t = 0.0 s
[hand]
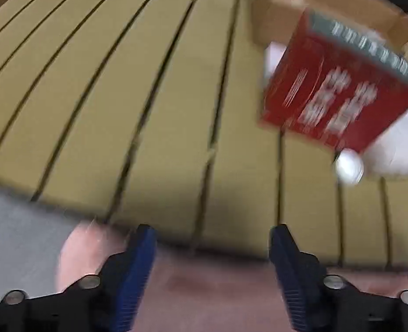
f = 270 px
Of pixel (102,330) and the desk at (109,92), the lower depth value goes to pixel (102,330).
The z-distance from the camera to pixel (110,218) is 174 mm.
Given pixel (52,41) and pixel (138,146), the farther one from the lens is pixel (52,41).
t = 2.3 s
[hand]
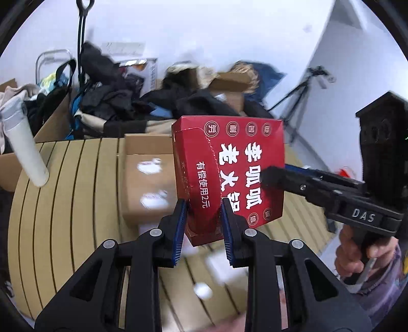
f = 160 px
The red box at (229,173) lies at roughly 126 mm from the camera.
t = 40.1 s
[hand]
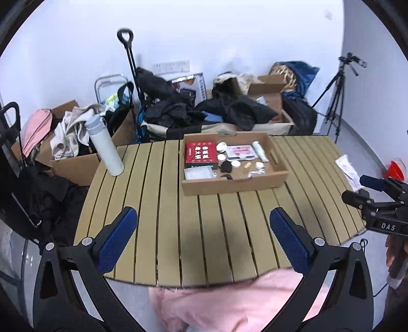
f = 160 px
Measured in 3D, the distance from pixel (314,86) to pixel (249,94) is 813 mm.
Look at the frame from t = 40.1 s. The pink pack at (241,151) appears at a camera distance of 545 mm.
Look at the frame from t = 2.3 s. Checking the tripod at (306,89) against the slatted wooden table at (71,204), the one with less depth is the slatted wooden table.
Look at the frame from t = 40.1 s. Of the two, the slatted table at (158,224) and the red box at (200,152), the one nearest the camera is the slatted table.
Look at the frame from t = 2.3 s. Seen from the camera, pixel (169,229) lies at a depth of 86 mm.
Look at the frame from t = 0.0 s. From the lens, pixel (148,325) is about 144 mm away.
